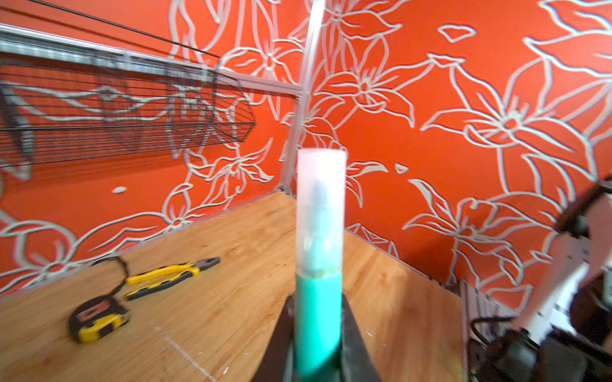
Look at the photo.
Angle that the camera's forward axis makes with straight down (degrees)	64
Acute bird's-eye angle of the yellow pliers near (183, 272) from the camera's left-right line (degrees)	14
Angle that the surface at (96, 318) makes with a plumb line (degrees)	76
